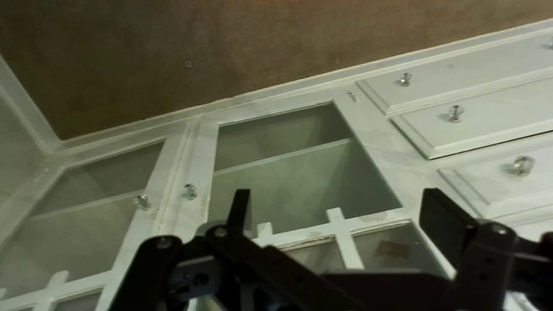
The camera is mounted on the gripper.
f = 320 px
the depth at point (77, 67)?
1.033 metres.
how far away is point (227, 228) from the camera in this shot
0.118 metres.
depth from camera for point (308, 27)
1.041 metres.
Let me know the depth of point (537, 193).
0.497 metres.
Point (95, 177) is less than 0.61 metres from camera, true?
No.
What is the distance between the camera and point (27, 272)?
0.750 metres.
